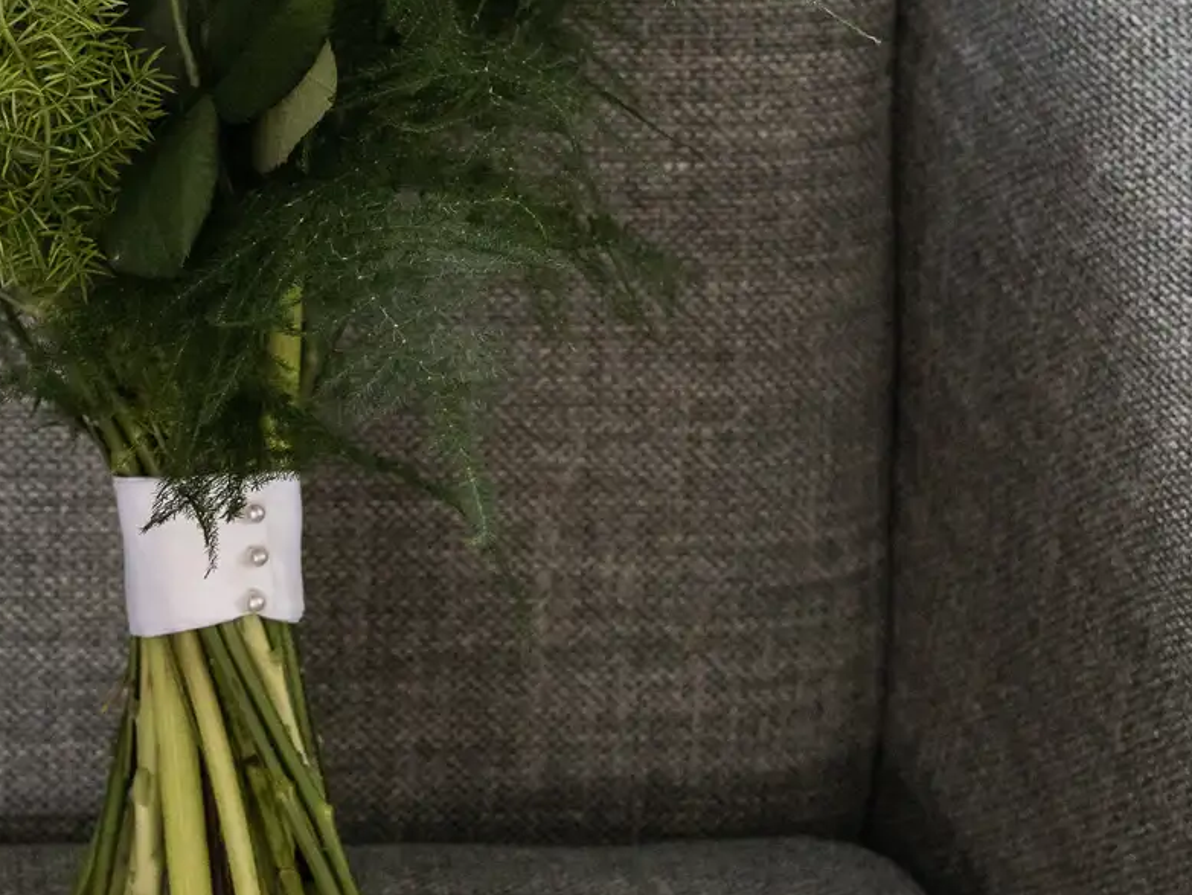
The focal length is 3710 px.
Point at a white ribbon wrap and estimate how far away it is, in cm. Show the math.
Location: (217, 564)
Edges: (128, 567), (302, 549)
Apparent span = √((302 - 128)² + (567 - 549)²) = 175 px
Physical span ≈ 4.1 cm
Distance = focal length × physical span / apparent span = 3710 × 4.1 / 175 = 86.9 cm
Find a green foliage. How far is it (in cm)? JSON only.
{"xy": [22, 67], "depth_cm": 78.3}
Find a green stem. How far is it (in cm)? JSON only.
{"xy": [241, 885], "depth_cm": 88.0}
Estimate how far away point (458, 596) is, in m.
1.048
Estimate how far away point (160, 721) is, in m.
0.885
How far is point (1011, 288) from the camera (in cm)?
100.5
